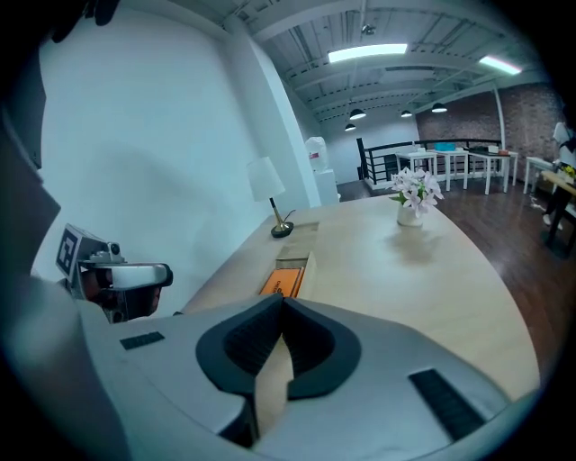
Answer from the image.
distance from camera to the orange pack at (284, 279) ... 319mm
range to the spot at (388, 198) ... 658mm
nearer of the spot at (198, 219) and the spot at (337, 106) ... The spot at (198, 219)
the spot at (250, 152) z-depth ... 920mm
